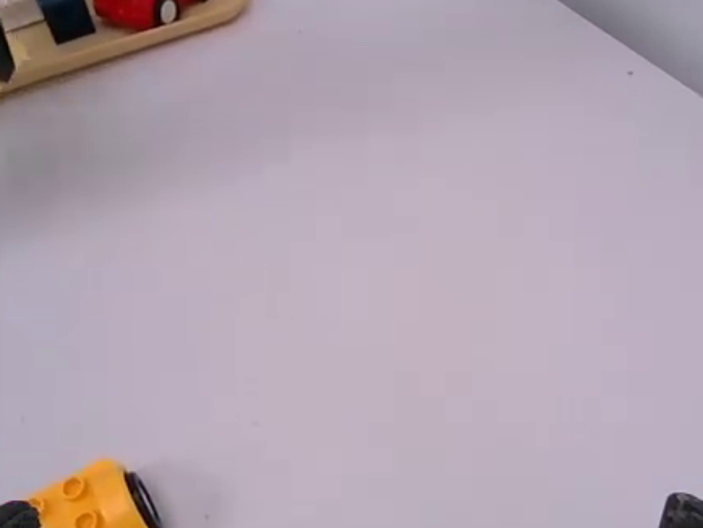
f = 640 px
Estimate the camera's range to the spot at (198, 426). 278 mm
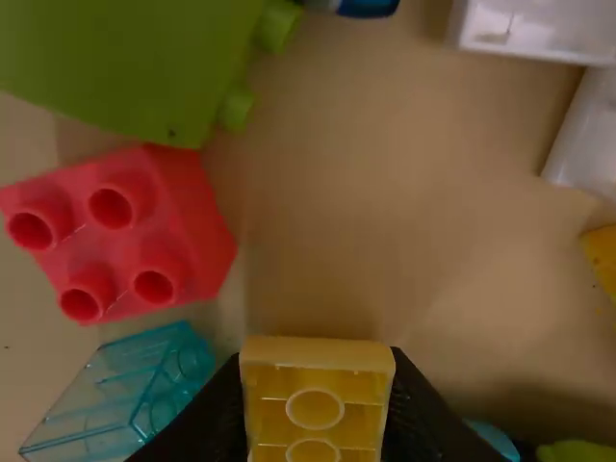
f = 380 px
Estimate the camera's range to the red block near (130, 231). 69 mm
